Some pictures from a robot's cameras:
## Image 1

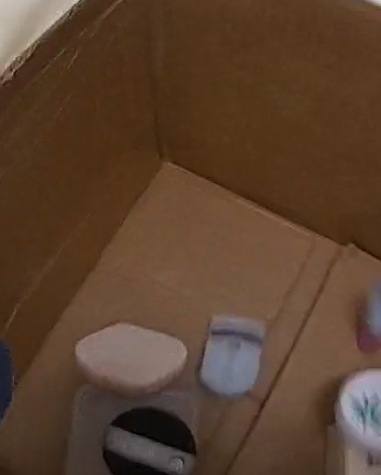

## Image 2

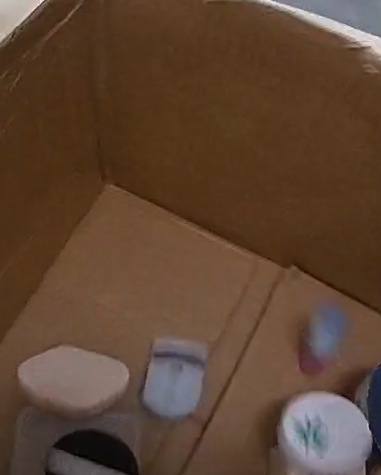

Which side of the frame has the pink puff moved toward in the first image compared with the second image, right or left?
right
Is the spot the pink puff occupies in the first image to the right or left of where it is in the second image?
right
